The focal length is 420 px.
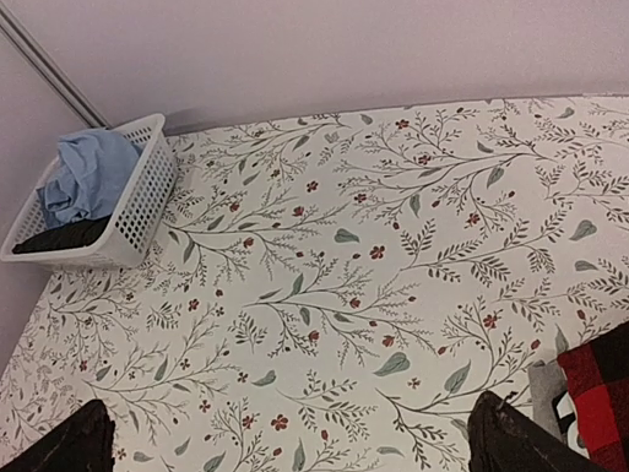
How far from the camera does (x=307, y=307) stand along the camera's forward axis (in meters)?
0.44

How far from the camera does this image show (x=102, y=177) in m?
0.60

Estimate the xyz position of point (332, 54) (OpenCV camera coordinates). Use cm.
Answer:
(2.7, -24.5, 53.1)

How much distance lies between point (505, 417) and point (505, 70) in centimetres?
50.0

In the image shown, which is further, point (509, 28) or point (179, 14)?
point (179, 14)

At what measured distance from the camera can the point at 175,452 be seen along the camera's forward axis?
0.39 metres

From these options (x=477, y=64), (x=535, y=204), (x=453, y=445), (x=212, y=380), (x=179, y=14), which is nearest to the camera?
(x=453, y=445)

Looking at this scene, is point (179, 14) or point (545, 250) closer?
point (545, 250)

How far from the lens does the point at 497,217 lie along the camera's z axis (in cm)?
40.4

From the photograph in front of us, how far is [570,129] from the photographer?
41.8 centimetres

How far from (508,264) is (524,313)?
0.05 meters

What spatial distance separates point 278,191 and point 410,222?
19.1 cm

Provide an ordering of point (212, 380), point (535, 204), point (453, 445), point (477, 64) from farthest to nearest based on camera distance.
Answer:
point (477, 64), point (212, 380), point (535, 204), point (453, 445)

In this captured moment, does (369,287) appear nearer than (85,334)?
Yes

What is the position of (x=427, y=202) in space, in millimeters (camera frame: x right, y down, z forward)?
(125, -36, 450)

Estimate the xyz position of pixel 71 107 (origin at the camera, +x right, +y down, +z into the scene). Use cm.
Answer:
(-51.8, -27.2, 75.9)

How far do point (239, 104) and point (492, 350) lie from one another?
0.54 metres

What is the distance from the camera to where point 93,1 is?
1.743 ft

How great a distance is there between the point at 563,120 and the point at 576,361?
0.32 meters

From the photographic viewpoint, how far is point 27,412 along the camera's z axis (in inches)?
20.04

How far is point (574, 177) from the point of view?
0.39m

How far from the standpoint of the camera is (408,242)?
0.43m

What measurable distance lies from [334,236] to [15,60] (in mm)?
721
